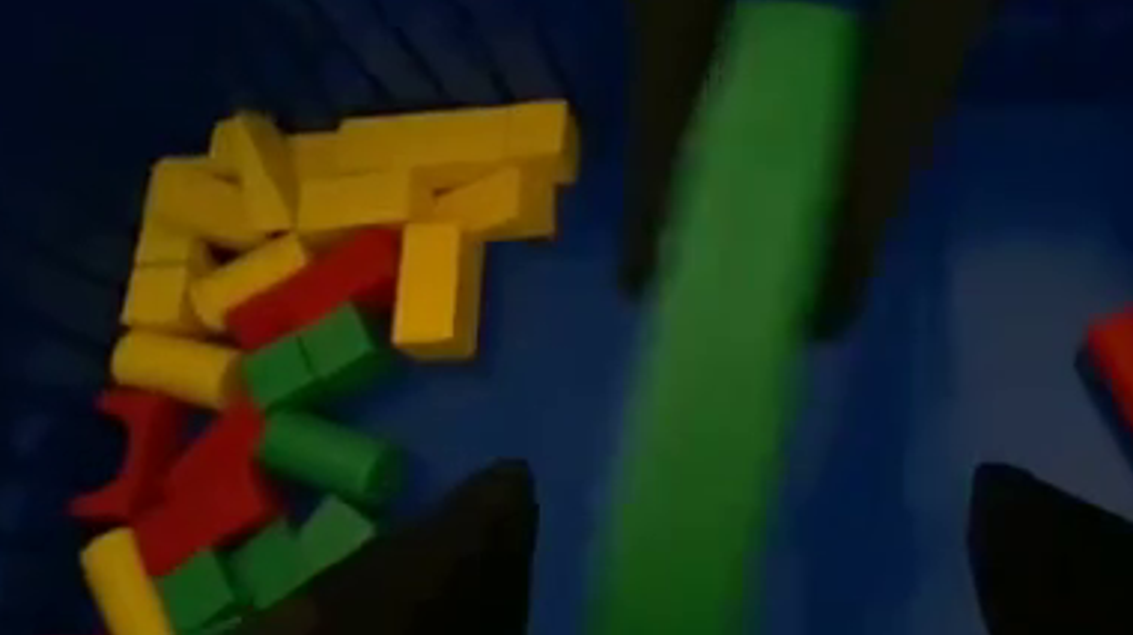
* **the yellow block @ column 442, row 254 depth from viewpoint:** 0.46 m
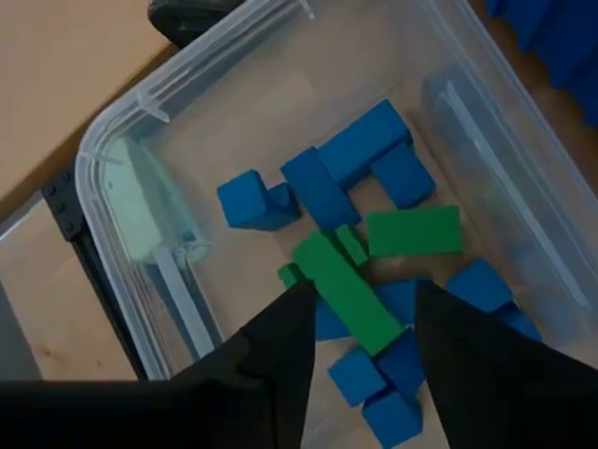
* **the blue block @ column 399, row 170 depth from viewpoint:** 0.27 m
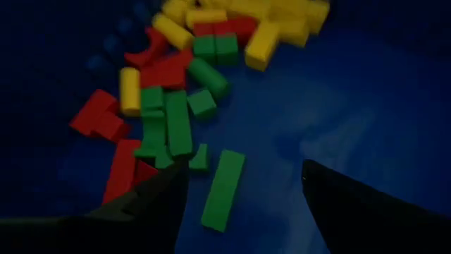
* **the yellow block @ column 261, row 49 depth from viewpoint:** 0.31 m
